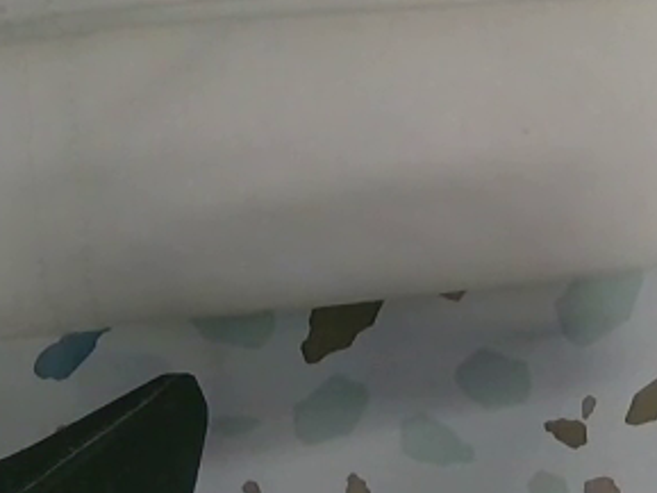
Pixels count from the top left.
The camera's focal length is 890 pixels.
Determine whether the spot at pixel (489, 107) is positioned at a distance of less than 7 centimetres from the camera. no
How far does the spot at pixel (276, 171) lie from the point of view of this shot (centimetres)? 15.4 centimetres.
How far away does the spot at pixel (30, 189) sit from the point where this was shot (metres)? 0.153 metres from the camera.
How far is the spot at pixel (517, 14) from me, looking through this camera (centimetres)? The depth is 14.8 centimetres.
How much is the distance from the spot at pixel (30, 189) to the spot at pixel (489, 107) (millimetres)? approx 77 millimetres
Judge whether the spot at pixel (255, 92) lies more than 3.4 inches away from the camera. yes
